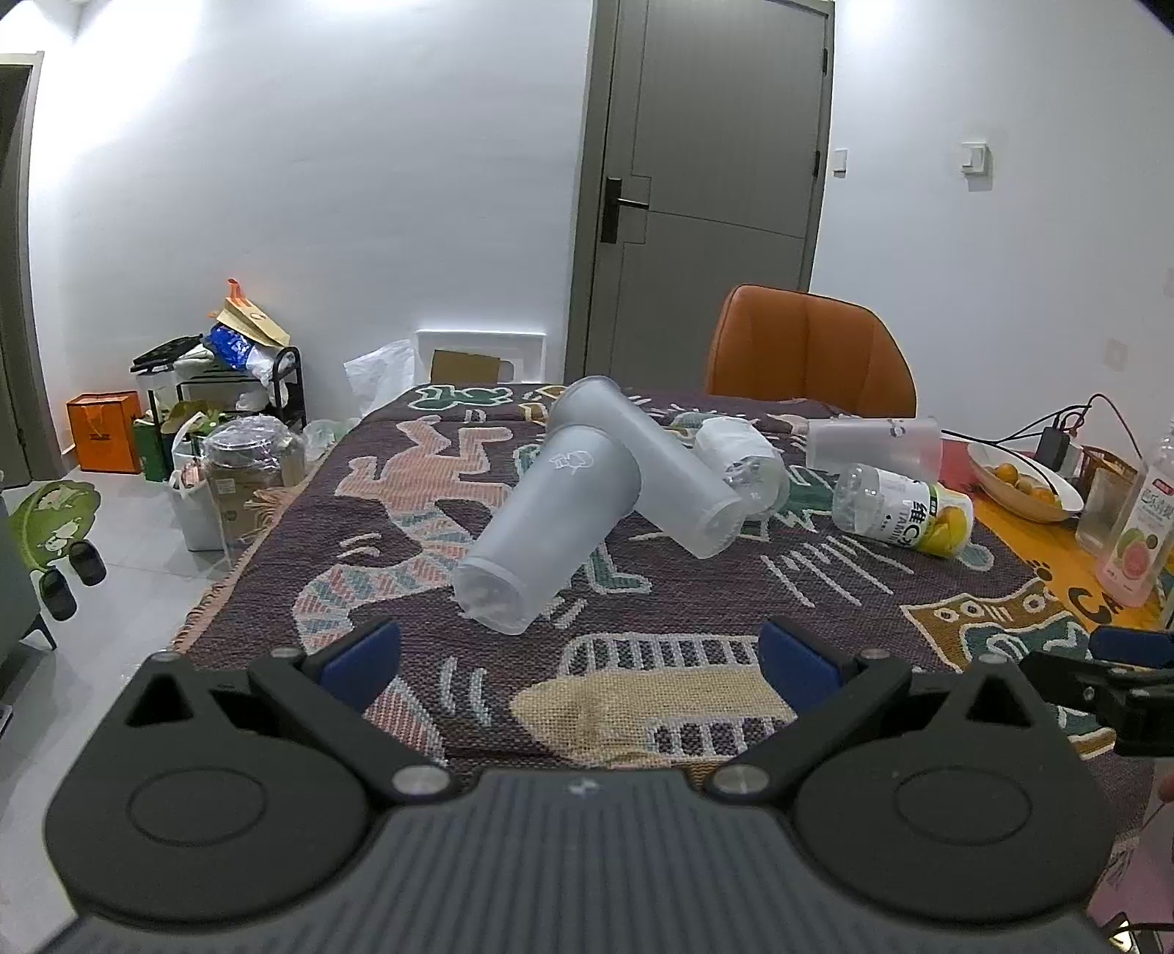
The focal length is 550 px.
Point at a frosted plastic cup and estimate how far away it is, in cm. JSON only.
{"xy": [580, 485], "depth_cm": 35.7}
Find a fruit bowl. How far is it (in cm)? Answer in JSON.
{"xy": [1000, 494], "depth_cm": 55.1}
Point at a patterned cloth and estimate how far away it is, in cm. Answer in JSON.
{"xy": [637, 667], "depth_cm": 30.0}
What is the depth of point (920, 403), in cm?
123.4
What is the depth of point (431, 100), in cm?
142.4
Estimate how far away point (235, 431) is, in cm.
124.2
